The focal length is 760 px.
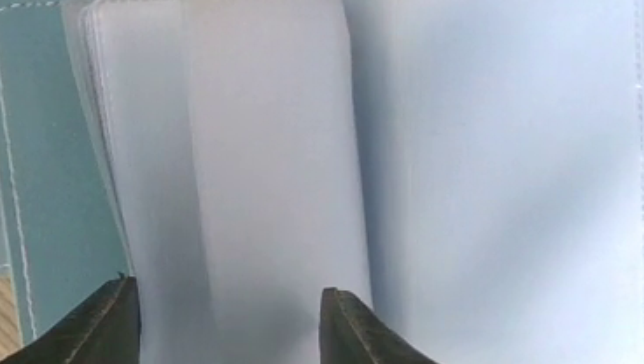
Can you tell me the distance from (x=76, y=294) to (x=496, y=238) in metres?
0.092

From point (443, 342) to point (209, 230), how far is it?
0.063 m

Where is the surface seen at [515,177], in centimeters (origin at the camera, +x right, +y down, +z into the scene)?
(4.1, -0.1, 16.7)

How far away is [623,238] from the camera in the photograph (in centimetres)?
16.6

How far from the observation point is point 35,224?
0.157 meters

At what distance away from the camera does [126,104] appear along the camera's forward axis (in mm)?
144

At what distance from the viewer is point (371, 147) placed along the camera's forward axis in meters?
0.169

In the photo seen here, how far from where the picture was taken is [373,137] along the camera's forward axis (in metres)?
0.168

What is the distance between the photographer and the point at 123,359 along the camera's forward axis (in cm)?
12.5

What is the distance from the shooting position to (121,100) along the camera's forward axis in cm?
14.4

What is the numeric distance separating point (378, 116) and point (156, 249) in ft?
0.185

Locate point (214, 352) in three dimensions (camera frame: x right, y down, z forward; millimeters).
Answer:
(-22, 35, 151)

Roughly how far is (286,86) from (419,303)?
58 mm

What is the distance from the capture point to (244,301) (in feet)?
0.475

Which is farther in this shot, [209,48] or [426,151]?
[426,151]

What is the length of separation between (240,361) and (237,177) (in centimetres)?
3.6

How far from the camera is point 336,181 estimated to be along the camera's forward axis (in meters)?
0.161

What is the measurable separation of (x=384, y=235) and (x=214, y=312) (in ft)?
0.142

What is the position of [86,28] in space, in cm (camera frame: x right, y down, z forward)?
(-4.6, -3.0, 14.5)
